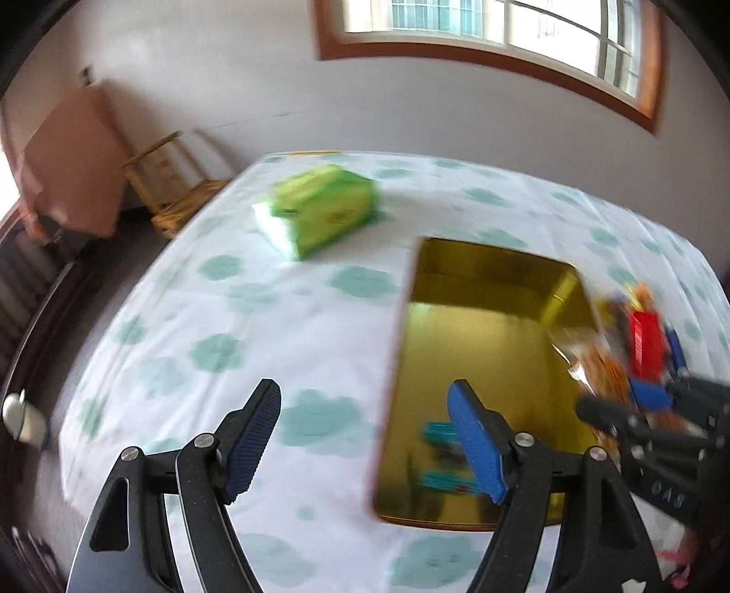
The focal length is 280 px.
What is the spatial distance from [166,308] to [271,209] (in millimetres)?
178

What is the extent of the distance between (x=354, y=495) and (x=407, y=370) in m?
0.109

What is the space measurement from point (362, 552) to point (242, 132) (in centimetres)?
156.1

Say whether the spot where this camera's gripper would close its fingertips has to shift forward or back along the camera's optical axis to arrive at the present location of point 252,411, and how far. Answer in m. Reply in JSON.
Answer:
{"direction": "back", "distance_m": 0.045}

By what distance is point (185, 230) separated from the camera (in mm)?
389

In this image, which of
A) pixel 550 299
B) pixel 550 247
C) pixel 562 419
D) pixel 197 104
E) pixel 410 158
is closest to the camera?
pixel 562 419

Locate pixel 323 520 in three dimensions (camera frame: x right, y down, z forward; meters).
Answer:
(-0.028, 0.148, 0.155)

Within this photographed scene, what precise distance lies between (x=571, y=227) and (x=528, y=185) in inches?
5.24

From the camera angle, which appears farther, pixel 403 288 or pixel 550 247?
pixel 550 247

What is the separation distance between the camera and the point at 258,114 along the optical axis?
103.2cm

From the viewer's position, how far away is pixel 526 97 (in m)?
0.719

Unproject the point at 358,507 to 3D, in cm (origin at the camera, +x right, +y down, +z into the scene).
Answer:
(-0.4, 13.8, 16.1)

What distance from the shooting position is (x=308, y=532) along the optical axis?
149 mm

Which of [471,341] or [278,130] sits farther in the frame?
[278,130]

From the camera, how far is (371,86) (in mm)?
866

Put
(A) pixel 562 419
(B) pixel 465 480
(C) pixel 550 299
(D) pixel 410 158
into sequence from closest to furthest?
(B) pixel 465 480, (A) pixel 562 419, (C) pixel 550 299, (D) pixel 410 158

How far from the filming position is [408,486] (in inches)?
6.64

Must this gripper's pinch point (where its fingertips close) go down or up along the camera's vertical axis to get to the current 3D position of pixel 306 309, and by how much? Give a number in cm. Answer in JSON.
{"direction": "up", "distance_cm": 3.5}

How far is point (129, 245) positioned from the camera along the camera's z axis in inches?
58.01

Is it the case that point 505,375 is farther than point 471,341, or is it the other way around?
point 471,341

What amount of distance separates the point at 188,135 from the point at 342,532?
1.805 metres

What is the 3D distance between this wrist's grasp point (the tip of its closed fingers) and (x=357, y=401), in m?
0.090

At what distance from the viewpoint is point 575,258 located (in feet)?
0.997

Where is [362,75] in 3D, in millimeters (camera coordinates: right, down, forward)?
(-3, -932, 832)

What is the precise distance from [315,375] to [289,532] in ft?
0.429

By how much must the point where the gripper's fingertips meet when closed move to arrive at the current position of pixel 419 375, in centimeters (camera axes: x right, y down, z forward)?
(4.5, 1.9, 9.2)

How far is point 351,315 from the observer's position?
0.265 m
